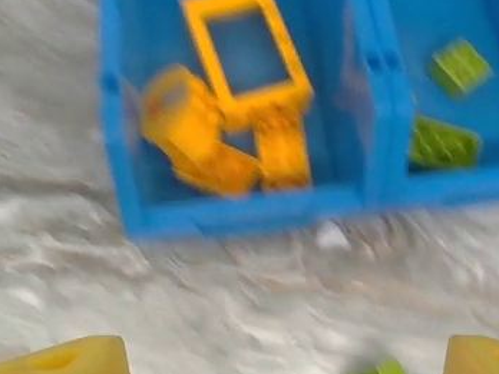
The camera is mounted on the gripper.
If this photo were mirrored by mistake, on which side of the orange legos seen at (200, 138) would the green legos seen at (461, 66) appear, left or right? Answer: left
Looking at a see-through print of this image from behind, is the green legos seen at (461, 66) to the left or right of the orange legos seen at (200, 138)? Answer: left
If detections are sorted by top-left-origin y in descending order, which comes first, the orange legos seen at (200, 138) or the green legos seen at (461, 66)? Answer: the orange legos
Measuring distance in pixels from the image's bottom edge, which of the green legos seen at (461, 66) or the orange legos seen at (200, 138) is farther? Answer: the green legos
